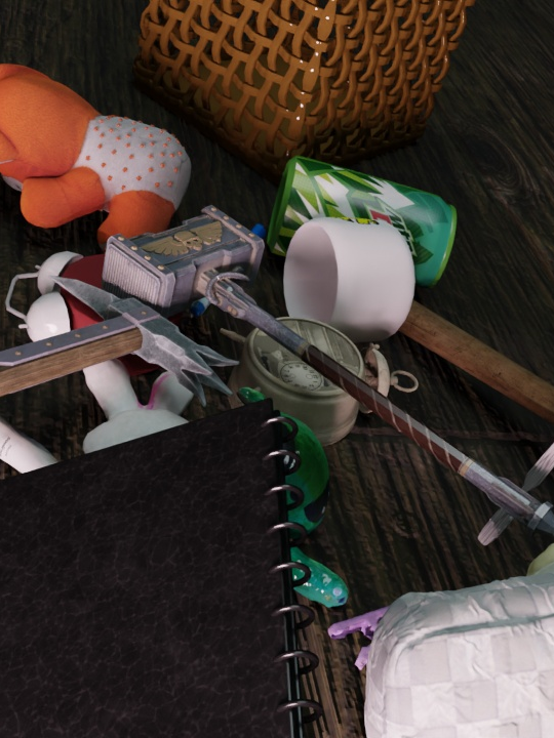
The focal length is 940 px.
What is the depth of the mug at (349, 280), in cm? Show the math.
Edges: (282, 280), (415, 280)
Real size across the line of sight ≈ 10.1 cm
Size in the image = 415 − 282 = 133 px
Depth = focal length × real size ÷ size in the image = 940 × 10.1 ÷ 133 = 71.4 cm
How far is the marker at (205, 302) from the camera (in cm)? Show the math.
Edges: (264, 226), (193, 318)
Real size across the line of sight ≈ 9.2 cm
Size in the image = √((264 − 193)² + (318 − 226)²) = 116 px
Depth = focal length × real size ÷ size in the image = 940 × 9.2 ÷ 116 = 74.6 cm
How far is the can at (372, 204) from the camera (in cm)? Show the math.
Edges: (274, 201), (452, 250)
Real size across the line of sight ≈ 15.5 cm
Size in the image = √((452 − 274)² + (250 − 201)²) = 185 px
Depth = focal length × real size ÷ size in the image = 940 × 15.5 ÷ 185 = 78.8 cm
